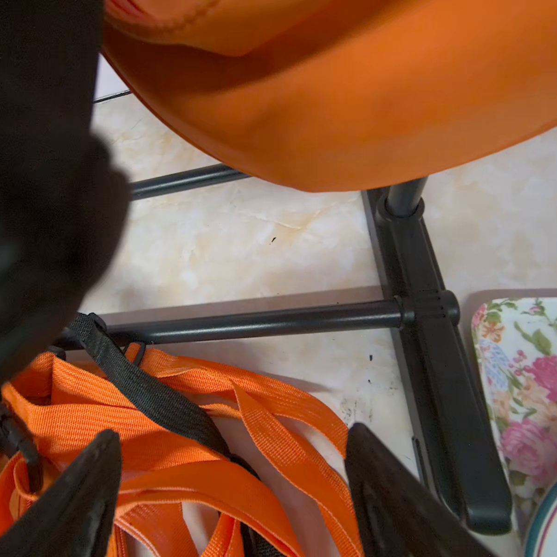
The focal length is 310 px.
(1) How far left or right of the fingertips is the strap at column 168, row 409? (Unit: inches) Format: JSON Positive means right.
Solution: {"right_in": -2.1}
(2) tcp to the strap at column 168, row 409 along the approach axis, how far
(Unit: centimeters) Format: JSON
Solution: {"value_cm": 10.1}
